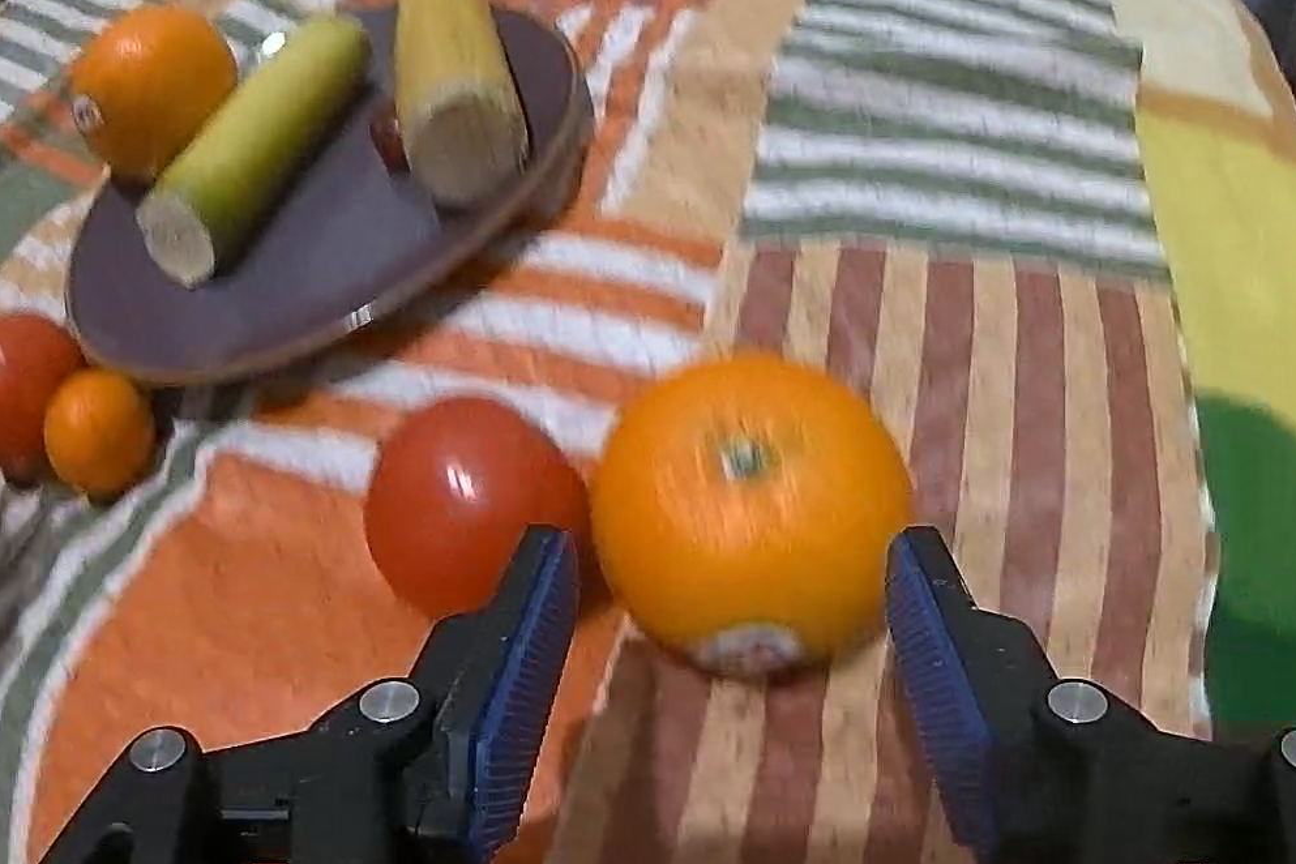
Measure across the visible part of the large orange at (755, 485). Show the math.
Actual size ≈ 6.0 cm
Edge pixels: (701, 669), (793, 361)
Size in pixels = √((793 - 701)² + (669 - 361)²) = 321 px
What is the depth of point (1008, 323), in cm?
19.5
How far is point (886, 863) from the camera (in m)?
0.13
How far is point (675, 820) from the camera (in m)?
0.13
